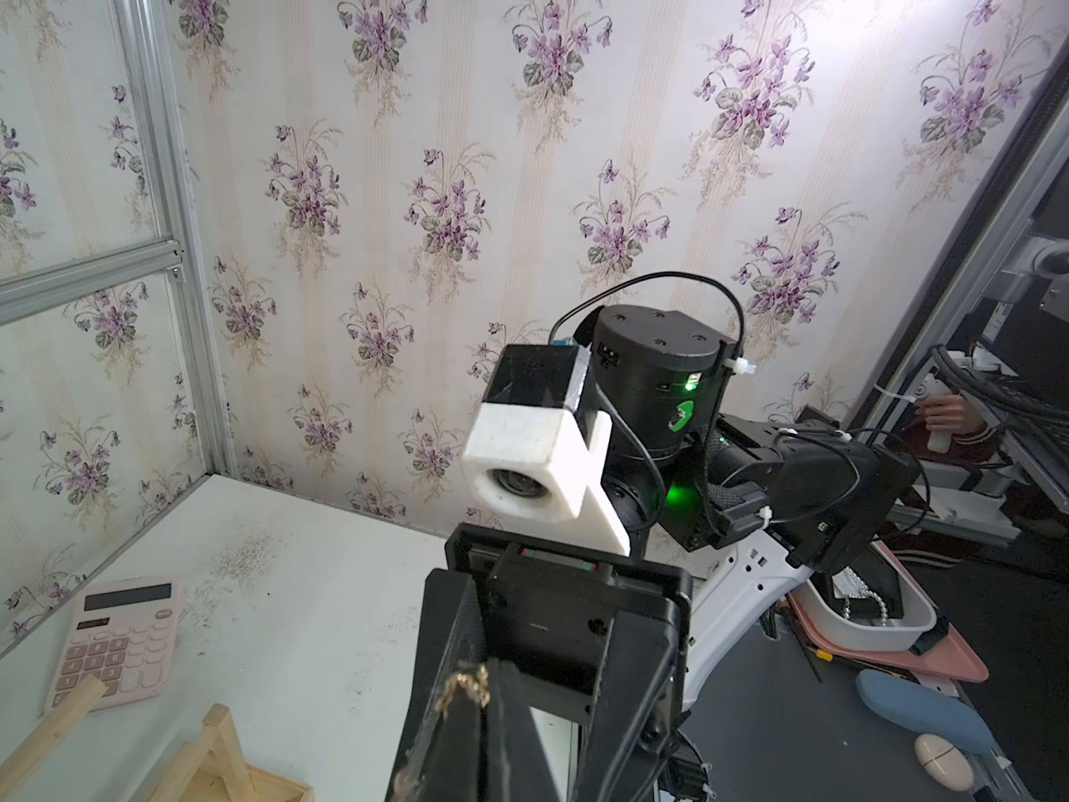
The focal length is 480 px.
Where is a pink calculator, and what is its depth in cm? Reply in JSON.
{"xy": [121, 637], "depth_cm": 59.7}
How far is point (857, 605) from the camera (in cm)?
74.9
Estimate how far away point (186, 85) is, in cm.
65.2
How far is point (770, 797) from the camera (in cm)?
57.2
